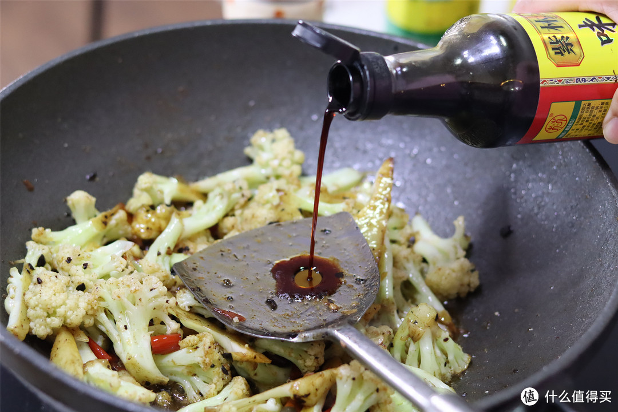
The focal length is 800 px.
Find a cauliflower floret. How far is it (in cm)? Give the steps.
Pixel: (264, 163)
Endpoints: (195, 189), (297, 149)
Size in the image = sqrt((297 - 195)^2 + (189 - 149)^2) = 110 px
True size ≈ 6.4 cm
Depth = focal length * true size / size in the image = 800 * 6.4 / 110 = 46.5 cm
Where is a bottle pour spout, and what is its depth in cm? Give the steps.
Pixel: (351, 75)
Endpoints: (301, 20), (384, 114)
Size in the image = sqrt((384 - 301)^2 + (114 - 20)^2) = 125 px
True size ≈ 5.1 cm
Depth = focal length * true size / size in the image = 800 * 5.1 / 125 = 32.6 cm
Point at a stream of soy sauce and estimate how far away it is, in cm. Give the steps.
Pixel: (318, 180)
Endpoints: (307, 281), (329, 102)
Size in the image = sqrt((329 - 307)^2 + (281 - 102)^2) = 180 px
True size ≈ 8.0 cm
Depth = focal length * true size / size in the image = 800 * 8.0 / 180 = 35.6 cm
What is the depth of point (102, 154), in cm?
45.3
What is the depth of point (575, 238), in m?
0.382
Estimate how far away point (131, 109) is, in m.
0.469
